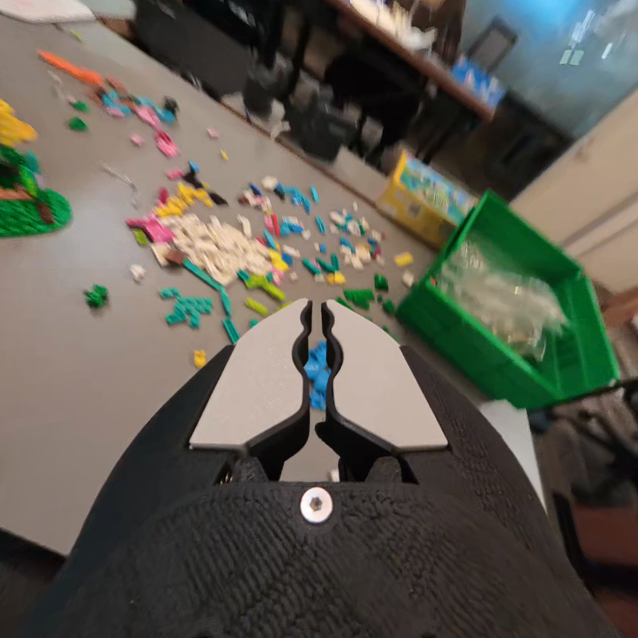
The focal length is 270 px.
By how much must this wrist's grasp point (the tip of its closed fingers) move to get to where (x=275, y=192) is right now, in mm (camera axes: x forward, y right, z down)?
(275, -68, -190)

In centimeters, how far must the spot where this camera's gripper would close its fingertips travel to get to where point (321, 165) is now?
49.9

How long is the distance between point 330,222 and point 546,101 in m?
4.009

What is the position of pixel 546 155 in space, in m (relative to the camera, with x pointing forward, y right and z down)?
(3.117, 2.645, -1.909)

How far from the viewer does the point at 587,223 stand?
130.96 inches

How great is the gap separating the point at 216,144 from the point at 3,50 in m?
0.259

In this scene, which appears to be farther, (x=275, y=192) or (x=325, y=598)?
(x=275, y=192)

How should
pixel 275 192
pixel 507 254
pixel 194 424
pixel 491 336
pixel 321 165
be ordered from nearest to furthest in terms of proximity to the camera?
pixel 194 424 < pixel 491 336 < pixel 275 192 < pixel 507 254 < pixel 321 165

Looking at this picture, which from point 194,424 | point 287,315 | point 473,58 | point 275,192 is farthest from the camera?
point 473,58

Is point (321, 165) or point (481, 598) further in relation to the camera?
point (321, 165)

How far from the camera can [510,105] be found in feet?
9.703

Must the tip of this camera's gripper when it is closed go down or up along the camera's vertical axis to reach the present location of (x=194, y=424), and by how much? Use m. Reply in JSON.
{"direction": "down", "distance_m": 0.035}

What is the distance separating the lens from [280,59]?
5.856 feet

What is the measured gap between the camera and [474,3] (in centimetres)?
253.7

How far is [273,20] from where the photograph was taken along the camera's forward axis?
1.423 m

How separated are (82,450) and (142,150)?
0.358 metres

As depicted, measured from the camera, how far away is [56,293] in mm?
217

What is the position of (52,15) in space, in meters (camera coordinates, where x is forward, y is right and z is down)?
(0.418, -0.416, -0.474)

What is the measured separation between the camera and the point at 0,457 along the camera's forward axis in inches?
6.21

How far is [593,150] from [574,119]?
39.3cm

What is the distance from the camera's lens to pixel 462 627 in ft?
0.122

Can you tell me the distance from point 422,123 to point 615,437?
8.101 feet

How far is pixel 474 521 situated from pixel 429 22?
7.407 ft

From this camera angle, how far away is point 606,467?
5.084 feet

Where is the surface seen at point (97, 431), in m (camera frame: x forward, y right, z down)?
(0.182, -0.150, 0.077)

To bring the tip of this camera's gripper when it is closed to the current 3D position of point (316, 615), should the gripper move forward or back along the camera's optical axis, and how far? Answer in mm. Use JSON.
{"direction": "back", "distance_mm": 107}
